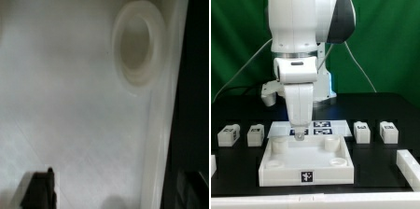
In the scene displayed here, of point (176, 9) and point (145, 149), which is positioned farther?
point (145, 149)

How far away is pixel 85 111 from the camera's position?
0.127 metres

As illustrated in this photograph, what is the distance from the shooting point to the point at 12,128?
0.126m

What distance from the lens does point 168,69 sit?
4.85 inches

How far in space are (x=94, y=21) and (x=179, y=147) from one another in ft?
0.328

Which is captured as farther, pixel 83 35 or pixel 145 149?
pixel 145 149

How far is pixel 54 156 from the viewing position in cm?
13.3

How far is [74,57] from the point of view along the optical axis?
4.63 inches

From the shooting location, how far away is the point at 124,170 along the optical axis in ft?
0.455

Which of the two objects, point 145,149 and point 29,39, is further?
point 145,149

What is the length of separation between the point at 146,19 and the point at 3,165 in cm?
14.1

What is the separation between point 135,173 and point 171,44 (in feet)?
0.237

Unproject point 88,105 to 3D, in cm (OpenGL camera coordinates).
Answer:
(-1.5, -0.1, -12.6)

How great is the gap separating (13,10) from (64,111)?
0.186ft

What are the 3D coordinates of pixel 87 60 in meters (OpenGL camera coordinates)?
(-0.015, 0.019, -0.118)

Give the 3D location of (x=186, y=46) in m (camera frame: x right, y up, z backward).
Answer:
(0.065, 0.026, -0.120)

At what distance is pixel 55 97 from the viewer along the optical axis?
12.3cm

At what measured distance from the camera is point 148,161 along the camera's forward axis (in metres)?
0.139

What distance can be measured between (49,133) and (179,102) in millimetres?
114

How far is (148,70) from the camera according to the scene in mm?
121
